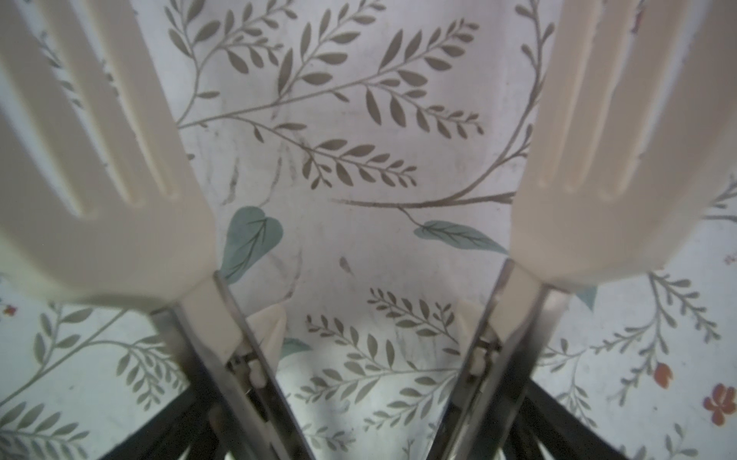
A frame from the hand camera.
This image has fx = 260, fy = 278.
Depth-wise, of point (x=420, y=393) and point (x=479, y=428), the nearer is point (x=479, y=428).
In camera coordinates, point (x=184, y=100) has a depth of 9.2 cm.
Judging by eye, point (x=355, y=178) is 9.7 cm from the camera.
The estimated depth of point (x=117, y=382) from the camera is 9.6 cm.
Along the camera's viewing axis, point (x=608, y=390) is 10.8 cm out.
